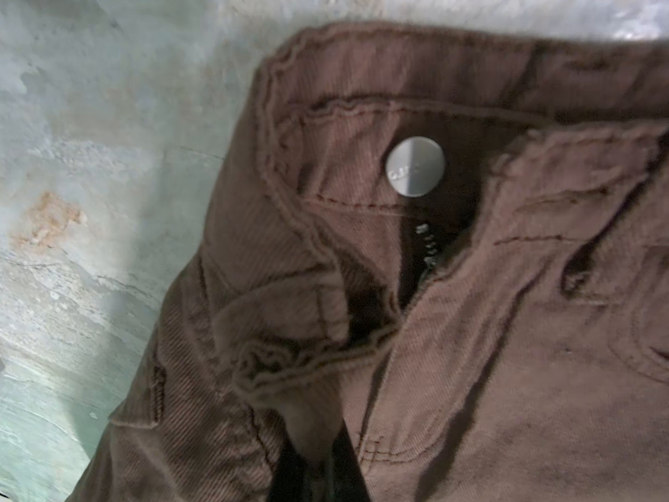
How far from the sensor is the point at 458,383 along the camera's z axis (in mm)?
129

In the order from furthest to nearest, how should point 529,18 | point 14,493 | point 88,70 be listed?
point 14,493, point 88,70, point 529,18

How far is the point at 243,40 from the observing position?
0.306 ft

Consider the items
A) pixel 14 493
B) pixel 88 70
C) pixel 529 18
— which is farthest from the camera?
pixel 14 493

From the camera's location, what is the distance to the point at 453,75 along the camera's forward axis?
0.281ft

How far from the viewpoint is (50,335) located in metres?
0.190

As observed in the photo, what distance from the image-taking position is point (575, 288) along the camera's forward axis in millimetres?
100

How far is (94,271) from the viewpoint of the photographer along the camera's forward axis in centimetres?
15.4

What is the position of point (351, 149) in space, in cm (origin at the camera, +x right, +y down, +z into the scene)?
(0.5, -2.9, 9.4)

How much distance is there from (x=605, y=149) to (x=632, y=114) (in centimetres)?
1.2

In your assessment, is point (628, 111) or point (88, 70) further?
point (88, 70)

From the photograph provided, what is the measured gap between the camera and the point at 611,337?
10.9 cm

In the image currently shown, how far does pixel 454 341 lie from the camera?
0.387 feet

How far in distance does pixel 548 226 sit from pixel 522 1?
55 mm

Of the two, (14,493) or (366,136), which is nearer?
(366,136)

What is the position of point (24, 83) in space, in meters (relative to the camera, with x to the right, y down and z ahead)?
(-0.117, -0.059, 0.109)

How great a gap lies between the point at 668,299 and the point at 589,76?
68 millimetres

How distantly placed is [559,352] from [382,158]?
0.090m

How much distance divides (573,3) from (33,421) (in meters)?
0.424

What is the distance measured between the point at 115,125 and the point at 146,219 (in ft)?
0.123

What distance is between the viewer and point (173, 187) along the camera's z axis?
12.3 centimetres

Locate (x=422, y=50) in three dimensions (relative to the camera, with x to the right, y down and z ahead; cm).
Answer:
(2.3, -5.1, 8.5)

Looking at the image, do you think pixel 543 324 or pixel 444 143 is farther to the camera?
pixel 543 324
